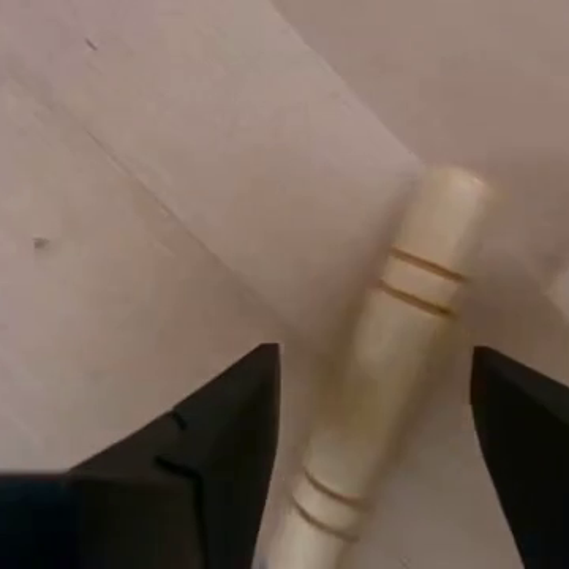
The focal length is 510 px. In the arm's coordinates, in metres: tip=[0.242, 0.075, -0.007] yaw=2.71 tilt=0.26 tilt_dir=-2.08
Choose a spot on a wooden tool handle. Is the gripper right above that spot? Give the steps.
Wooden tool handle: pixel (406, 331)
Spot straight below the gripper: (383, 368)
Offset right in the image ≈ 0.005 m
Offset up in the image ≈ 0.008 m
Image right, in the arm's axes = (cos(yaw), sin(yaw)) = (cos(2.71), sin(2.71)) = (-0.908, 0.418)
Image up, in the arm's axes = (-sin(yaw), cos(yaw)) = (-0.418, -0.908)
Move = offset right × image right + offset up × image up = 0.005 × (-0.908, 0.418) + 0.008 × (-0.418, -0.908) = (-0.008, -0.005) m
Goal = tip + move = (0.242, 0.075) + (-0.008, -0.005) = (0.234, 0.070) m
Length of the move = √((-0.008)² + (-0.005)²) = 0.009 m
Lined up (within 0.02 m)? 0.009 < 0.02, so yes
